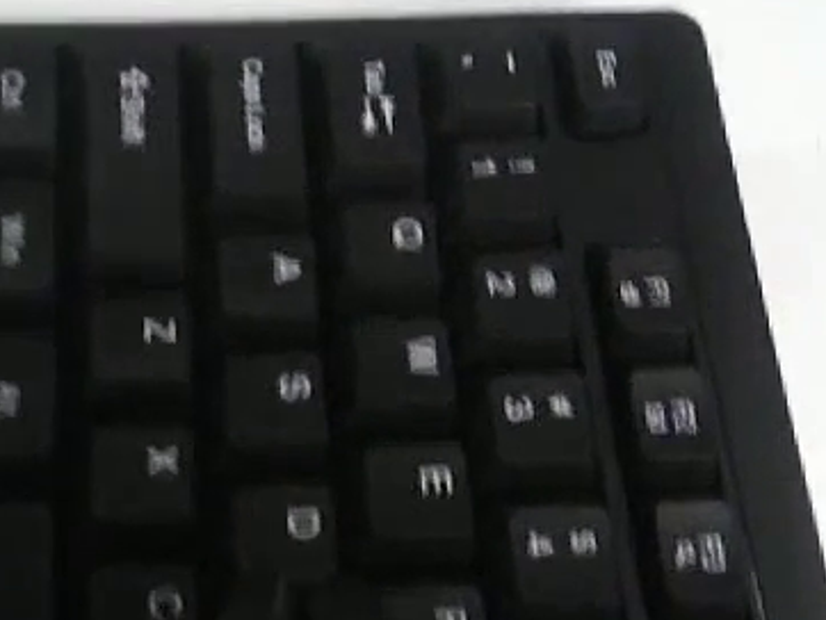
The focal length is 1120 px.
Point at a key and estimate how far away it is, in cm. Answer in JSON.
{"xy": [133, 90], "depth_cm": 17.4}
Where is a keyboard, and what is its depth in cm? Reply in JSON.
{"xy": [375, 306], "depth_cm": 16.6}
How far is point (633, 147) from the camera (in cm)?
18.0
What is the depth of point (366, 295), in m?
0.165
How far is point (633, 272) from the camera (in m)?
0.168
